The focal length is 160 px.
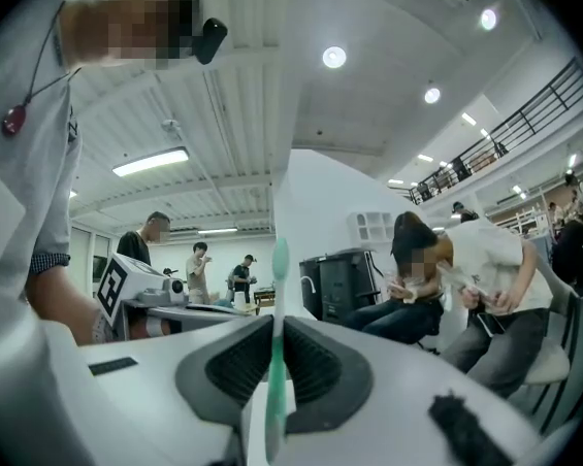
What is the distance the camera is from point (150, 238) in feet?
3.118

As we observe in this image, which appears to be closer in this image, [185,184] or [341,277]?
[341,277]

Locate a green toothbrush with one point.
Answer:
[279,367]

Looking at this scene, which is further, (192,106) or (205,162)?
(205,162)

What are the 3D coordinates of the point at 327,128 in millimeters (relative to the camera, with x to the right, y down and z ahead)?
(1347, -3803, 5068)

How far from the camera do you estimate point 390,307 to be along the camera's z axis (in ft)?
3.071

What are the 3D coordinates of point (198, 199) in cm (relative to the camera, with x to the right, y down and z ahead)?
(-207.8, -77.6, 313.6)

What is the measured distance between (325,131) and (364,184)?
10.182ft

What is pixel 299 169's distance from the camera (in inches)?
130.28

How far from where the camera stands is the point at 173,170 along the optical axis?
2085 mm

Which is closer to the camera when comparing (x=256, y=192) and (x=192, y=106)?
(x=192, y=106)

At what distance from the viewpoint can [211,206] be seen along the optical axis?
11.718 ft

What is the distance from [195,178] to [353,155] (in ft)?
21.417

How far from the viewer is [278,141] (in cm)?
168.6

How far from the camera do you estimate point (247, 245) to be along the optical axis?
4.610m

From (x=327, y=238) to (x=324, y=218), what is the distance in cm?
41.8

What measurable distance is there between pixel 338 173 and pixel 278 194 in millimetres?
2022

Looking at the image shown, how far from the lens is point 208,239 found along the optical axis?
14.517 feet
